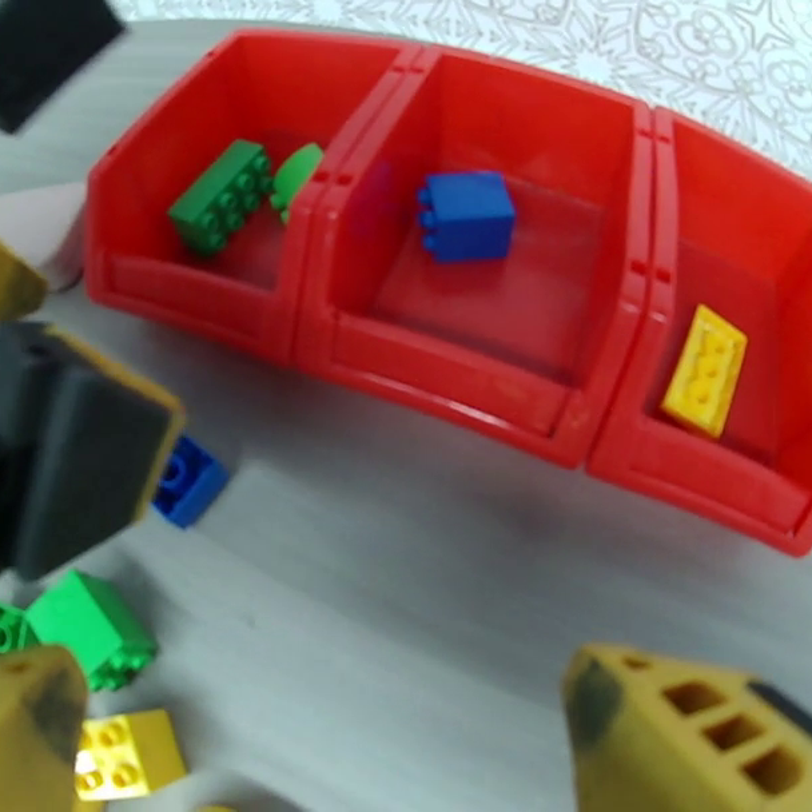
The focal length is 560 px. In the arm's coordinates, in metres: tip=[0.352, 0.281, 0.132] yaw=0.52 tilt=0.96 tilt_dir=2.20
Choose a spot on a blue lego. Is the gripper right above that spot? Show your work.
Blue lego: pixel (466, 218)
Where the gripper would land: (384, 678)
Offset right in the picture ~ 0.048 m
Offset up in the picture ~ 0.189 m
Picture right, in the arm's axes = (cos(yaw), sin(yaw)) = (cos(0.52), sin(0.52)) = (0.868, 0.497)
Picture up, in the arm's axes = (-sin(yaw), cos(yaw)) = (-0.497, 0.868)
Move = offset right * picture right + offset up * picture up = 0.048 * (0.868, 0.497) + 0.189 * (-0.497, 0.868) = (-0.052, 0.188) m
Goal = tip + move = (0.352, 0.281) + (-0.052, 0.188) = (0.300, 0.469) m
Distance to move = sqrt((-0.052)**2 + 0.188**2) = 0.195 m
Lined up (within 0.02 m)? 0.195 >= 0.02, so no
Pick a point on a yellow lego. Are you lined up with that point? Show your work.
Yellow lego: pixel (700, 393)
Where the gripper would land: (384, 678)
Offset right in the picture ~ 0.151 m
Offset up in the picture ~ 0.104 m
Picture right, in the arm's axes = (cos(yaw), sin(yaw)) = (cos(0.52), sin(0.52)) = (0.868, 0.497)
Picture up, in the arm's axes = (-sin(yaw), cos(yaw)) = (-0.497, 0.868)
Move = offset right * picture right + offset up * picture up = 0.151 * (0.868, 0.497) + 0.104 * (-0.497, 0.868) = (0.079, 0.165) m
Goal = tip + move = (0.352, 0.281) + (0.079, 0.165) = (0.431, 0.446) m
Distance to move = sqrt(0.079**2 + 0.165**2) = 0.183 m
Lined up (within 0.02 m)? 0.183 >= 0.02, so no
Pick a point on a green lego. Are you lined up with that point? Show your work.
Green lego: pixel (233, 187)
Where the gripper would land: (384, 678)
Offset right in the picture ~ -0.067 m
Offset up in the picture ~ 0.233 m
Picture right, in the arm's axes = (cos(yaw), sin(yaw)) = (cos(0.52), sin(0.52)) = (0.868, 0.497)
Picture up, in the arm's axes = (-sin(yaw), cos(yaw)) = (-0.497, 0.868)
Move = offset right * picture right + offset up * picture up = -0.067 * (0.868, 0.497) + 0.233 * (-0.497, 0.868) = (-0.174, 0.169) m
Goal = tip + move = (0.352, 0.281) + (-0.174, 0.169) = (0.178, 0.450) m
Distance to move = sqrt((-0.174)**2 + 0.169**2) = 0.243 m
Lined up (within 0.02 m)? 0.243 >= 0.02, so no
